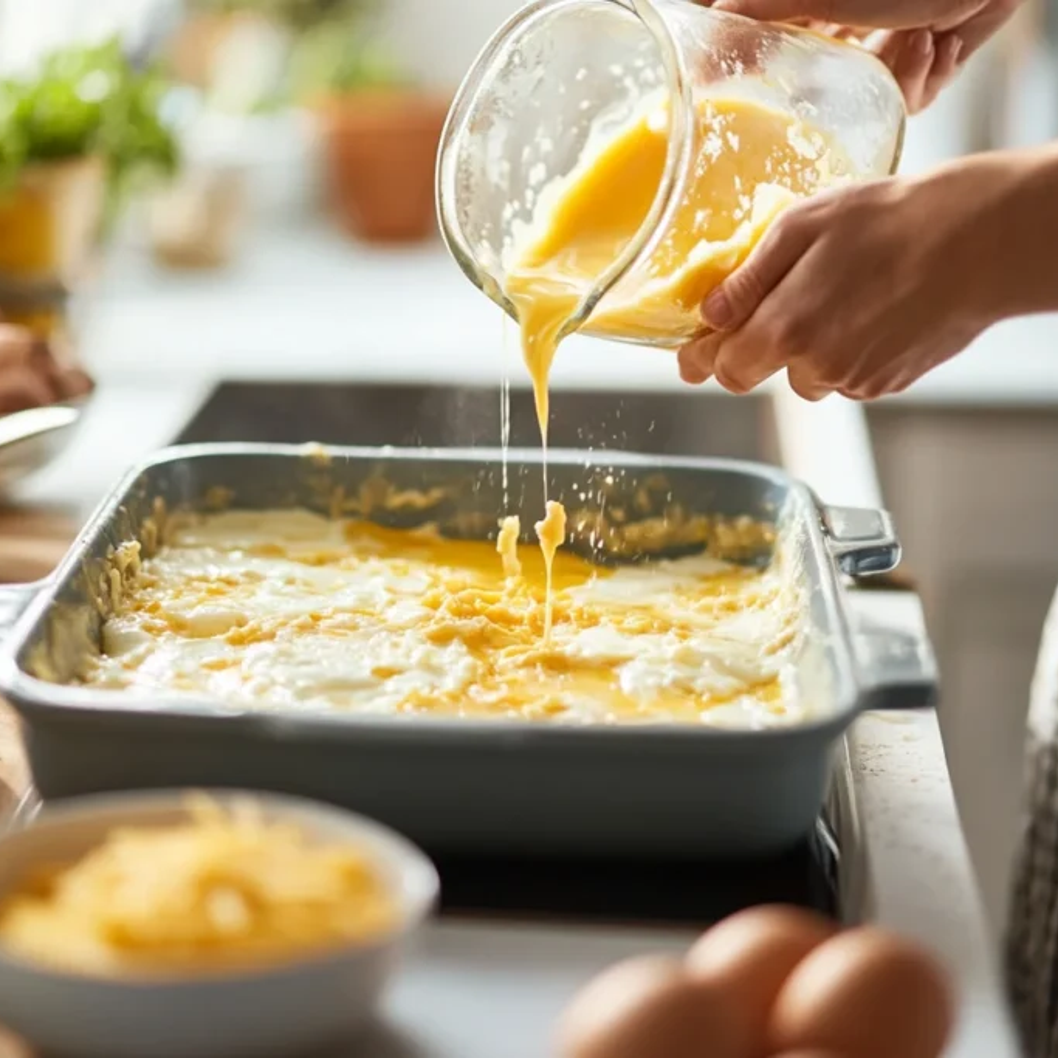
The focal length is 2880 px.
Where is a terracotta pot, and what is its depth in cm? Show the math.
Location: (383, 161)
Edge pixels: (380, 95), (388, 242)
Size in the image = √((388 - 380)² + (242 - 95)²) = 147 px
Actual size ≈ 11.9 cm
Distance from the camera = focal length · actual size / size in the image = 2880 · 11.9 / 147 = 233.1 cm
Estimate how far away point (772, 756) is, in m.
1.063
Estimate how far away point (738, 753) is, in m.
1.059
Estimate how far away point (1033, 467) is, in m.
1.924
